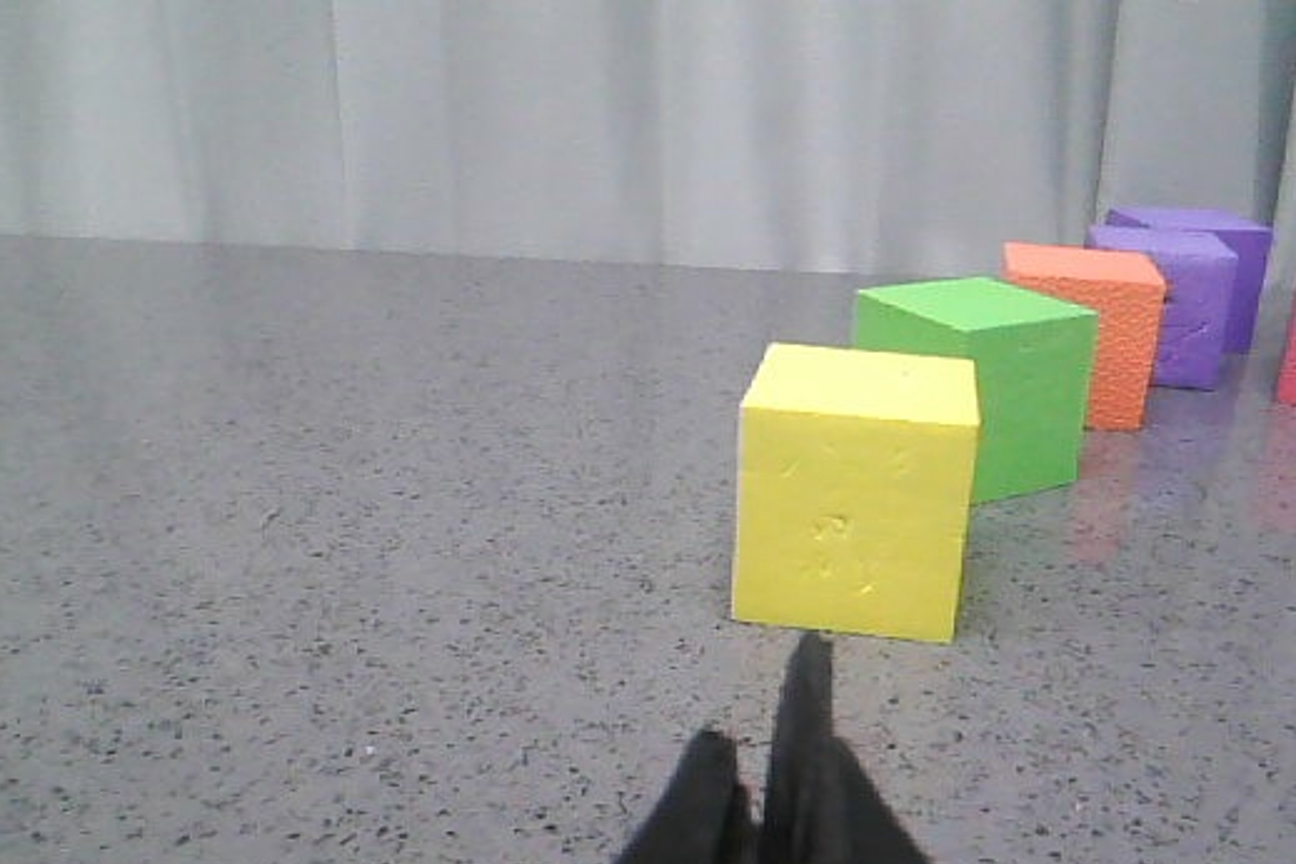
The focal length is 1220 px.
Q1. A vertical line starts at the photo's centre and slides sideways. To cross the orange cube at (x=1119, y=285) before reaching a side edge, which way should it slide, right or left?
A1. right

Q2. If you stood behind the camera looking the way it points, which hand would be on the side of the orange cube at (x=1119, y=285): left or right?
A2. right

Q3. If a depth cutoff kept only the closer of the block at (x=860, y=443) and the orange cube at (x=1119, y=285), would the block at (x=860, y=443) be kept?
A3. yes

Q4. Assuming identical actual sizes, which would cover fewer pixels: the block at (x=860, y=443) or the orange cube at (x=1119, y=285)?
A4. the orange cube

